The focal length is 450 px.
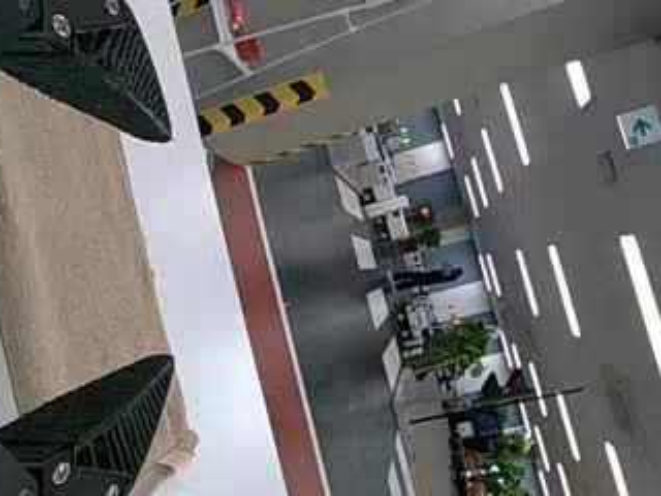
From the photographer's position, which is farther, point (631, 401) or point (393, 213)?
point (393, 213)

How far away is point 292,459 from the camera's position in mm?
2816

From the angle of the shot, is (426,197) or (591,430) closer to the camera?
(591,430)

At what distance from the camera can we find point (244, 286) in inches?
110.13

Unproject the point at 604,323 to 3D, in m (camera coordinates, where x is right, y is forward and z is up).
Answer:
(2.977, 4.739, -0.820)

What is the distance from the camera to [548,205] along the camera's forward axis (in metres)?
5.667

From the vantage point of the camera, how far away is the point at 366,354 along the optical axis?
18.336 ft

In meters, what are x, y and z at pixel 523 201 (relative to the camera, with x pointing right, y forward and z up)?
(3.034, 6.911, 0.731)

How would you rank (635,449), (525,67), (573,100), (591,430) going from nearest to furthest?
(525,67) < (573,100) < (635,449) < (591,430)

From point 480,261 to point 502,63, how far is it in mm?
7892

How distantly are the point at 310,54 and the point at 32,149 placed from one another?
2.101m

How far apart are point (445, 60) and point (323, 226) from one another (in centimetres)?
319.0

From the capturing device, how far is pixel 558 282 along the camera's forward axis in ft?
19.830

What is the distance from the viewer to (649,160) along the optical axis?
2.988 metres

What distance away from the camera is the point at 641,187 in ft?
10.544

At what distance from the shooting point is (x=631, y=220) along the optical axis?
3503mm

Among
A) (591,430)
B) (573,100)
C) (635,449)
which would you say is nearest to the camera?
(573,100)

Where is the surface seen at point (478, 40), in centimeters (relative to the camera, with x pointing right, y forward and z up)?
(70.5, 209.8, 99.1)

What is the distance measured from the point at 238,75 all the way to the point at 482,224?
7.973 metres

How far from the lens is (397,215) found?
9.874m

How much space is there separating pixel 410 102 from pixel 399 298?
25.291 feet

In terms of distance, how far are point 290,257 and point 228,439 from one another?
3321 millimetres
